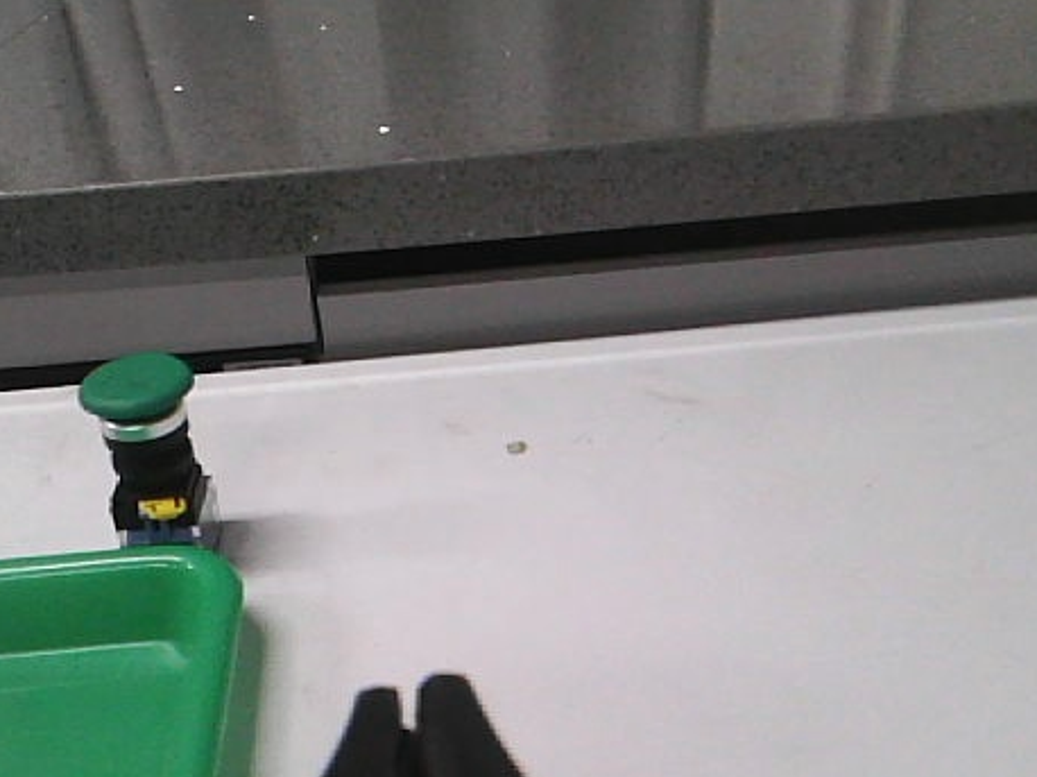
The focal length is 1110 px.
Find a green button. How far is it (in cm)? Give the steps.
Location: (134, 386)
Opposite edges: (80, 388), (189, 388)
Span in pixels = 189 - 80 = 109 px
True span: about 3.6 cm
Depth = focal length * true span / span in pixels = 1110 * 3.6 / 109 = 36.7 cm
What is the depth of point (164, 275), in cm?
52.2
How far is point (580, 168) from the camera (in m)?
0.487
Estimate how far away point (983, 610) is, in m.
0.360
